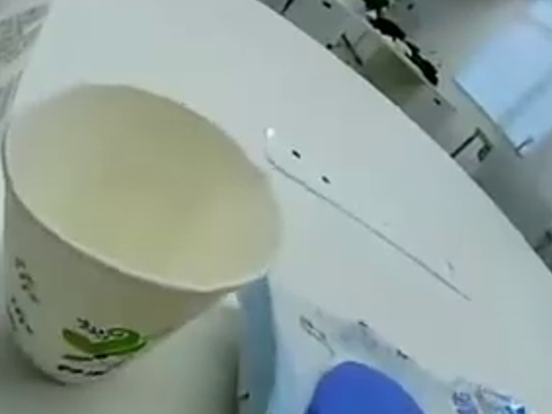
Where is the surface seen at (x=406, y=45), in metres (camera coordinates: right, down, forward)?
(1.094, -1.371, 3.171)

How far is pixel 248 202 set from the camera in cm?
11.7

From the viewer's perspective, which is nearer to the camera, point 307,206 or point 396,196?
point 307,206

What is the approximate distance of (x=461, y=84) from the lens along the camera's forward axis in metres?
3.776

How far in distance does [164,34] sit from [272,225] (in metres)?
0.323

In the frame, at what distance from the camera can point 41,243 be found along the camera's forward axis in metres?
0.069

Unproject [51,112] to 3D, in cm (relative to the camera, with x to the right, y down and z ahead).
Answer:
(-5.3, -2.4, 8.7)

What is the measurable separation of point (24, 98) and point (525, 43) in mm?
4311

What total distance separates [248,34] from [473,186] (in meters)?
0.698

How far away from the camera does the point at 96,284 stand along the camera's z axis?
0.238 feet

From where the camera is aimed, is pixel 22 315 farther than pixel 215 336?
No

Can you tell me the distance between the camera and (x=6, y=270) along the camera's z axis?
0.087 meters

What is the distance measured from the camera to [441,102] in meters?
2.995

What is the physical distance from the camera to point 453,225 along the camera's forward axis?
1.856 ft

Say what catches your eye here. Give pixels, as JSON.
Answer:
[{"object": "paper cup", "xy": [131, 233]}, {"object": "thin clear strip", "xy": [371, 213]}]

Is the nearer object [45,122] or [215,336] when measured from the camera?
[45,122]

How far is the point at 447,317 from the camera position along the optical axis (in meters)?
0.349

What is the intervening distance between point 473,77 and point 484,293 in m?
3.916
